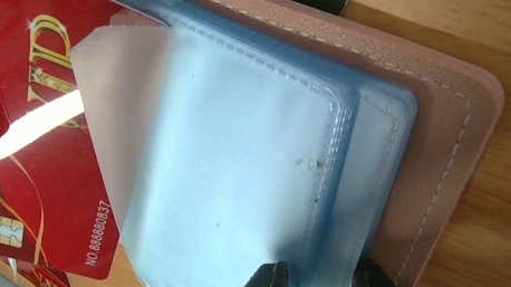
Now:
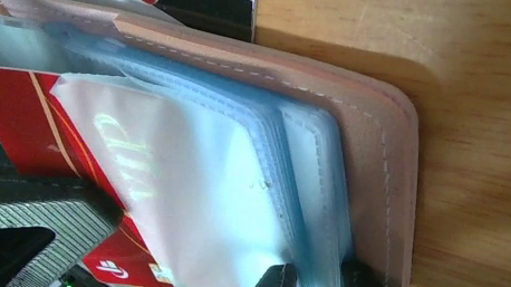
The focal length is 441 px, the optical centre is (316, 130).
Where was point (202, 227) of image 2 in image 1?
[169, 201]
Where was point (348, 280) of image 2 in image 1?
on the gripper
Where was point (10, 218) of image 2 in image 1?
out of view
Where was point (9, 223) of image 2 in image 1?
out of view
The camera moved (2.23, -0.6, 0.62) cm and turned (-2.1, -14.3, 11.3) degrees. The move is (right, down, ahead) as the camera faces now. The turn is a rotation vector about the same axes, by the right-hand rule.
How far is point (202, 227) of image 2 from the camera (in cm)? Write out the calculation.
Match in image 1: (169, 201)
Lens distortion: small
Corrected for the turn = (169, 201) rotated by (2.1, 14.3, -11.3) degrees = (298, 197)
Shift in x = 298 - 202 = 96 px
Pixels from centre = 298 - 316 = -18 px
Depth = (focal length * move right - pixels from centre * move ahead) / shift = (441 * 2.23 - (-18) * 0.62) / 96 = (983.43 - (-11.16)) / 96 = 994.59 / 96 = 10.4 cm
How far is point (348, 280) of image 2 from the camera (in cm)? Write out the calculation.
Match in image 1: it moves with the camera, so can't triangulate
Depth ~ 8.3 cm
